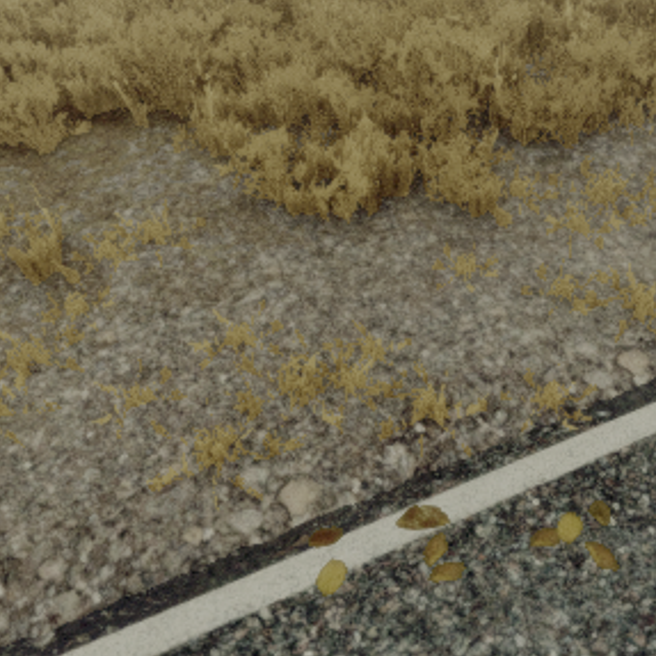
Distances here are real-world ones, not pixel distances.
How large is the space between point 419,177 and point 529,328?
1.53 meters

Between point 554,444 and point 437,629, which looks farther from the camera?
point 554,444

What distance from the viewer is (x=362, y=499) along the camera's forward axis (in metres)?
3.55

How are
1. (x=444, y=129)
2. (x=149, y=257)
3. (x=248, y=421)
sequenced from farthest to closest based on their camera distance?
1. (x=444, y=129)
2. (x=149, y=257)
3. (x=248, y=421)

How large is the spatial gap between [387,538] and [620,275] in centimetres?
233

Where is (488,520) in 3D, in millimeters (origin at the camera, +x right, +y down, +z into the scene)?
(750, 884, 3284)

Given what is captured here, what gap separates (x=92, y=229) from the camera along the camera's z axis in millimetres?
4999

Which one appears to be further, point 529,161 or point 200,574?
point 529,161

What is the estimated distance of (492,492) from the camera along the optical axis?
338 cm

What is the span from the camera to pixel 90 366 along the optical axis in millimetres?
4274

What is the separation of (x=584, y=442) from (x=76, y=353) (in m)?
2.78

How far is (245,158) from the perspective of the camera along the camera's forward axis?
540 centimetres

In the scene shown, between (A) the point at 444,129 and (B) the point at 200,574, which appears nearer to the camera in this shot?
(B) the point at 200,574

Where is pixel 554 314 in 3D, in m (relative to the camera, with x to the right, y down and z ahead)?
(1.38, -0.08, 4.25)

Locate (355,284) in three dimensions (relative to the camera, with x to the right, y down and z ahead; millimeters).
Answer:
(201, -266, 4529)

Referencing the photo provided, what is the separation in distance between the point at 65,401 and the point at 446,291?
7.14 feet

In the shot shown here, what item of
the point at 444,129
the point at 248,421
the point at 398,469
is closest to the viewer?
the point at 398,469

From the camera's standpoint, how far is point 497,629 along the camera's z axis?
2.94m

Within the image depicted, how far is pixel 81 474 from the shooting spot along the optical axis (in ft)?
12.6

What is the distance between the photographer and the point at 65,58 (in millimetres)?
6048

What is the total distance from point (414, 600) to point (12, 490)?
2.01 meters

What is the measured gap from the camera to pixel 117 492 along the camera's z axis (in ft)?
12.3

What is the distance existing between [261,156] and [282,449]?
6.85 ft
